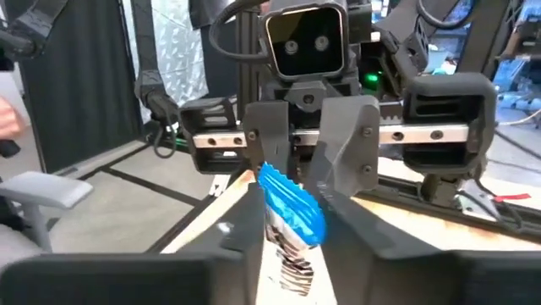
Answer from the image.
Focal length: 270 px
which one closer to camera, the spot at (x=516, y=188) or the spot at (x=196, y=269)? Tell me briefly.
the spot at (x=196, y=269)
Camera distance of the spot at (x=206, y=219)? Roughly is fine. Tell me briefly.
Close to 44 cm.
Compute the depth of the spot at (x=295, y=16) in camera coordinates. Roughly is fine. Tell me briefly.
Around 15 cm.
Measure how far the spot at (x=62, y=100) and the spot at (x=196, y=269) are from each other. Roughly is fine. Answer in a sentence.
I'd say 241 cm.
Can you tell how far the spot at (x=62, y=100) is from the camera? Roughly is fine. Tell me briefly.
192 cm.
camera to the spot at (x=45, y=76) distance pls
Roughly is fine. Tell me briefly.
180 cm.
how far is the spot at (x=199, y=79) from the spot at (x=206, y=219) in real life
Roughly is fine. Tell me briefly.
Just about 289 cm.
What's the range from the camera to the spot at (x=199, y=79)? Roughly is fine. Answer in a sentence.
The depth is 310 cm.
